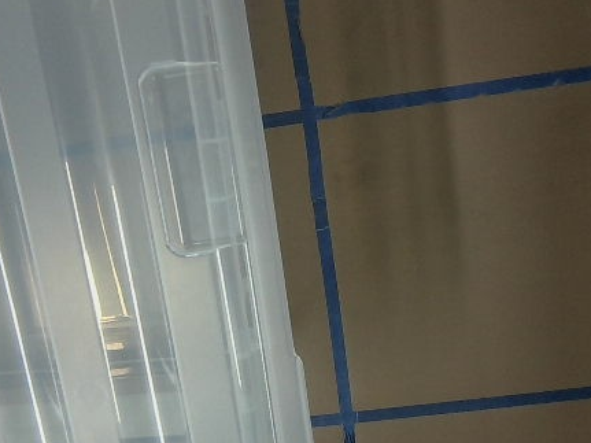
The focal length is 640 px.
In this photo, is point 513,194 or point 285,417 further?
point 513,194

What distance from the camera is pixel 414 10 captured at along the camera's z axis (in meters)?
0.445

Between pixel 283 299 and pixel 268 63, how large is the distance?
0.808 ft

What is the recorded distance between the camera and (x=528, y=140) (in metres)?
0.456

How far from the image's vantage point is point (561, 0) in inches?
17.28

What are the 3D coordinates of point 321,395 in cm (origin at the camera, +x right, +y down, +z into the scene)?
(2.1, 13.8, 49.9)

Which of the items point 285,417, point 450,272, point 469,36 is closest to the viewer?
point 285,417

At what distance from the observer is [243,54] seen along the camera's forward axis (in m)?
0.251

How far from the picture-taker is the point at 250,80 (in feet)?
0.827

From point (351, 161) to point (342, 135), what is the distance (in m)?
0.020

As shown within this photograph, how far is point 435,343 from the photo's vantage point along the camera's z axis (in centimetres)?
48.7

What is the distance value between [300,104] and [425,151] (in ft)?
0.314

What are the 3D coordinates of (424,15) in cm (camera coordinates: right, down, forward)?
(8.9, -14.1, 44.6)

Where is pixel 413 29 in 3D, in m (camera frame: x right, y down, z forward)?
(0.082, -0.133, 0.448)

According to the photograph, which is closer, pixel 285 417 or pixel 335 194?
pixel 285 417

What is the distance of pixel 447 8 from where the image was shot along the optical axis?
1.457 ft

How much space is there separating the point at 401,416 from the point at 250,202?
310 mm

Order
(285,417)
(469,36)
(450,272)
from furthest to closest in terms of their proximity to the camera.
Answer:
(450,272) > (469,36) > (285,417)

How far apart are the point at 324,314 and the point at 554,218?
0.184 m

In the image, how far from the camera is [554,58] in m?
0.446

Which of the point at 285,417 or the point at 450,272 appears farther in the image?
the point at 450,272

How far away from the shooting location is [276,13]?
45.1 centimetres
